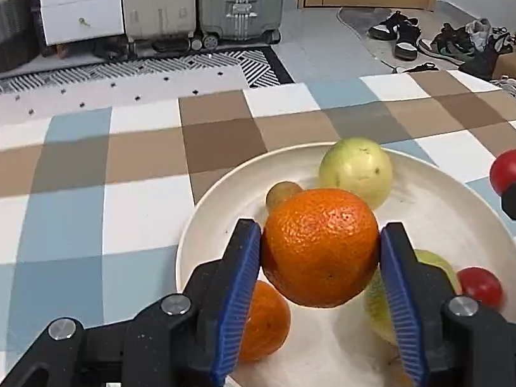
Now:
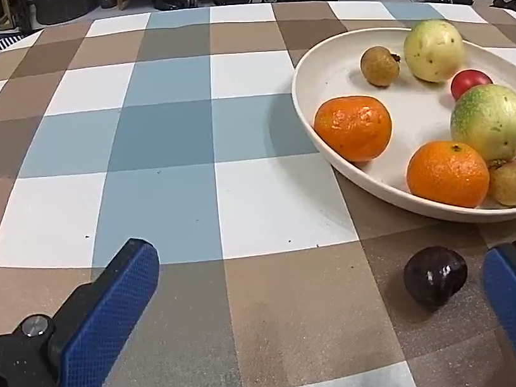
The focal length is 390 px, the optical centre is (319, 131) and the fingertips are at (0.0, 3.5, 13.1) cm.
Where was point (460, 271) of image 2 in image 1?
out of view
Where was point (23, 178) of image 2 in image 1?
out of view
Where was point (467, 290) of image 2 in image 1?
out of view
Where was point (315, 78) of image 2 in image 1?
[213, 228]
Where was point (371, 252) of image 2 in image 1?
out of view
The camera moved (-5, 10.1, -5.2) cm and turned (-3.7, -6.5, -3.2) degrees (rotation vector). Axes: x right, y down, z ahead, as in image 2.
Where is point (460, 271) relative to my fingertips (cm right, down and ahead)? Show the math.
Match in image 1: out of view, so can't triangulate
Depth ≈ 19.6 cm
Right of the camera ≈ 7.8 cm
Down from the camera ≈ 7.8 cm
From the fingertips = (right, down, depth) - fingertips = (7.8, 7.8, 19.6) - (0.0, 3.5, 13.1) = (7.8, 4.3, 6.5) cm
Between the fingers? no
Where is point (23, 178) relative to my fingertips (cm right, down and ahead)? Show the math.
Match in image 1: out of view, so can't triangulate
Depth ≈ 24.1 cm
Right of the camera ≈ -23.4 cm
Down from the camera ≈ 3.7 cm
From the fingertips = (right, down, depth) - fingertips = (-23.4, 3.7, 24.1) - (0.0, 3.5, 13.1) = (-23.4, 0.2, 11.0) cm
Between the fingers? no
